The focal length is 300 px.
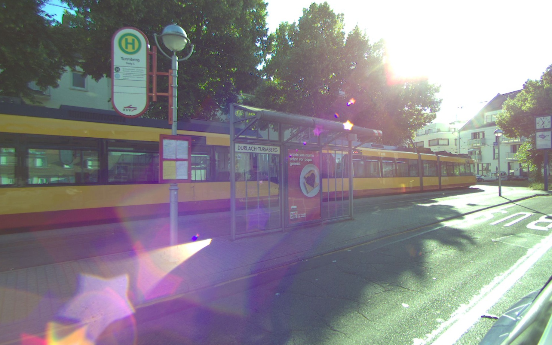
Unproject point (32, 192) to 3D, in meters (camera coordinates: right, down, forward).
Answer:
(-6.18, 0.50, 7.52)

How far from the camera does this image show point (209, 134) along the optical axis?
10.8 m

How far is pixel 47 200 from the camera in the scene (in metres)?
7.72

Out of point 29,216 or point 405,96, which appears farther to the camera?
point 405,96

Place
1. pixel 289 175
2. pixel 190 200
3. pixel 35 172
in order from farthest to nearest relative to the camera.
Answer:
pixel 190 200
pixel 35 172
pixel 289 175

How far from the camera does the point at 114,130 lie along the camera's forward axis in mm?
8798

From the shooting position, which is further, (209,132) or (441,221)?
(209,132)

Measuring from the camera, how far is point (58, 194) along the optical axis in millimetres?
7887

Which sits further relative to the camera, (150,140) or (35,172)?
(150,140)

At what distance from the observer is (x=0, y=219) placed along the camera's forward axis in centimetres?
710

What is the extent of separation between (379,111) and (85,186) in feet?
77.1

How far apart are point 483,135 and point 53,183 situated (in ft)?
226

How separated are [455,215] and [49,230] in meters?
11.8

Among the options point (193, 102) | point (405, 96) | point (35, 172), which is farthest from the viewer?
point (405, 96)

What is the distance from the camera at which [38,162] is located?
762 centimetres

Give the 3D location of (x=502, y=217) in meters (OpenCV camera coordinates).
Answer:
(7.10, 1.34, 9.45)

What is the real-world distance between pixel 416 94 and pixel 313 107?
9248mm

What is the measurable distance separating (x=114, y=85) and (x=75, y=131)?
4.73 metres

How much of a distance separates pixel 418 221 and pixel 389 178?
11010mm

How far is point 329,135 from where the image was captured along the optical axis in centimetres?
831

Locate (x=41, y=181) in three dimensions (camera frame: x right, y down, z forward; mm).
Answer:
(-6058, 224, 7648)

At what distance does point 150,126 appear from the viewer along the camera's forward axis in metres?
9.53

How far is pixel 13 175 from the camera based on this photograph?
725 centimetres
